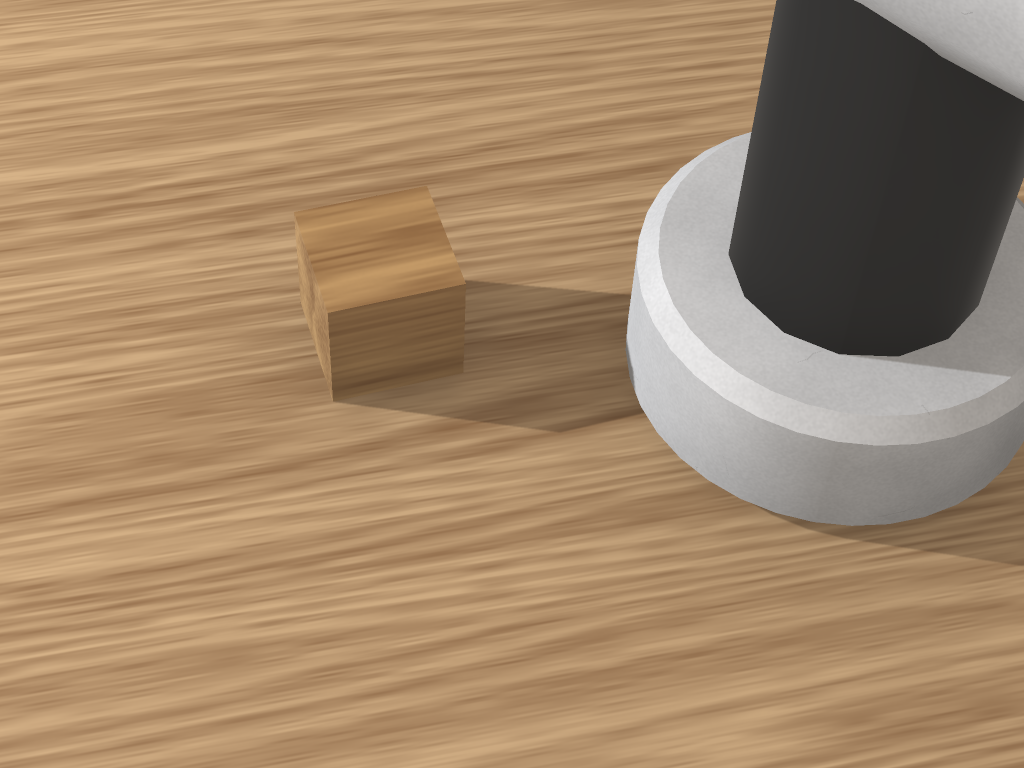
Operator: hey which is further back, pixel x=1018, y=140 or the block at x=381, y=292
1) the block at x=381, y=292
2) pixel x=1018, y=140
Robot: 1)
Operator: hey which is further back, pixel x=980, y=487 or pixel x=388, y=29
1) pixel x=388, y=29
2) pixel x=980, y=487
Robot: 1)
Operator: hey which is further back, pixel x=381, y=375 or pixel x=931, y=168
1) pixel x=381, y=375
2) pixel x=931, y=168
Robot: 1)
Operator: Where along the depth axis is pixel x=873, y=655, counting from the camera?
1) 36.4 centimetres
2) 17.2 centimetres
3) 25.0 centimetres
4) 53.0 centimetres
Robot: 1)
